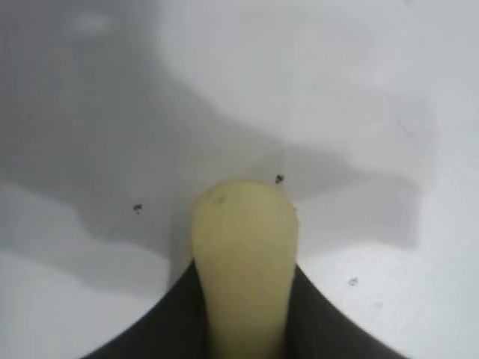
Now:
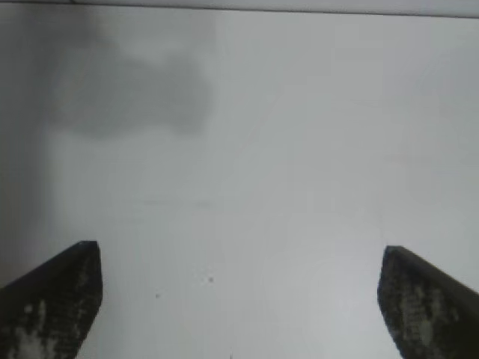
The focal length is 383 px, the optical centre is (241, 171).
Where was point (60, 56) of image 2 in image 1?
out of view
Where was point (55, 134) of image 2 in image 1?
out of view
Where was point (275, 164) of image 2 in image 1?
out of view
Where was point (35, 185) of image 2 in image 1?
out of view
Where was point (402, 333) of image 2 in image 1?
on the gripper
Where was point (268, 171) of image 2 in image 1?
out of view
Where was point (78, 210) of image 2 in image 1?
out of view
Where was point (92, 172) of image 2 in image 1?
out of view
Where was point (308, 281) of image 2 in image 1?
out of view
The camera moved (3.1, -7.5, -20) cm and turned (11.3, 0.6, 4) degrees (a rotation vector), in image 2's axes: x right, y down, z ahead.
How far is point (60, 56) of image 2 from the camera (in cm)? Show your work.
In image 1: out of view, so can't triangulate
Depth by eye ≈ 32.6 cm
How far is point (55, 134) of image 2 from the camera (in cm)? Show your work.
In image 1: out of view, so can't triangulate
Depth by eye ≈ 32.5 cm
